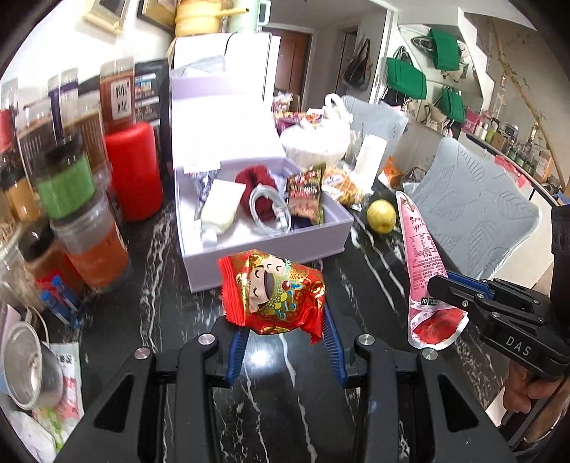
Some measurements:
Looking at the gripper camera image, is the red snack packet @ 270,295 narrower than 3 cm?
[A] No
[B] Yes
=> [A]
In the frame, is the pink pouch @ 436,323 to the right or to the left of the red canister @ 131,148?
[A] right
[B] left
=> [A]
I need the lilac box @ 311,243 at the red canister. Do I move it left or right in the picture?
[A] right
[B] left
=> [B]
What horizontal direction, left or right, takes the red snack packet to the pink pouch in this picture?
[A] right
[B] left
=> [A]
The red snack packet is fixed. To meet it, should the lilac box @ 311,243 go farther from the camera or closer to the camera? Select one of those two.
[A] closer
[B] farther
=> [A]
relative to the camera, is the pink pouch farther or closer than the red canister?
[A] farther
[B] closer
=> [B]
